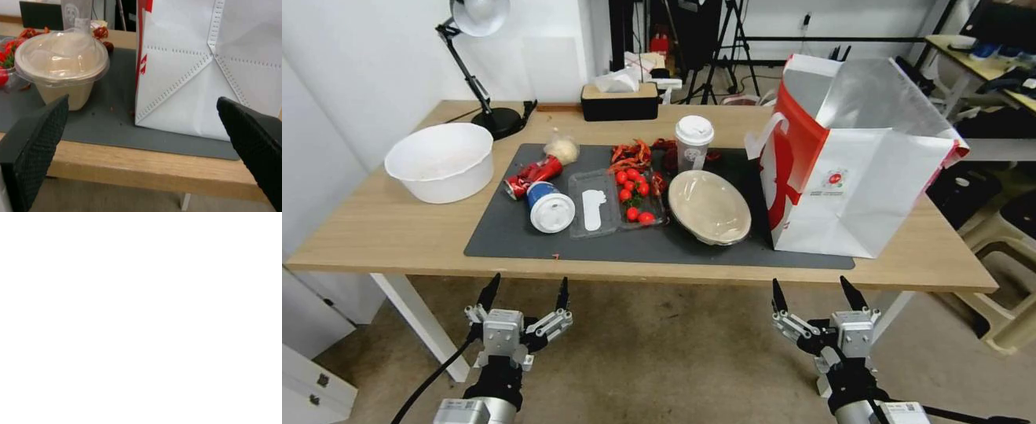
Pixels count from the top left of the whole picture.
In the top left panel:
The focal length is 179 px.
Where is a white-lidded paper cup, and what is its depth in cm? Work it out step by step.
Location: (75, 1)
Opposite edges: (61, 5), (92, 0)
Span in the image = sqrt((92 - 61)^2 + (5 - 0)^2) = 31 px
Physical span ≈ 7.6 cm
Distance = focal length * physical span / span in the image = 179 * 7.6 / 31 = 43.9 cm
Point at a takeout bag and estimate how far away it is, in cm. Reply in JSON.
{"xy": [215, 43], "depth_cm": 23.7}
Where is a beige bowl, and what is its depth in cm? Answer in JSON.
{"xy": [62, 66], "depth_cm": 27.8}
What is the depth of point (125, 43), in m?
0.692
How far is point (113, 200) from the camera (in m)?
1.064
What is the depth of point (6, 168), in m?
0.069
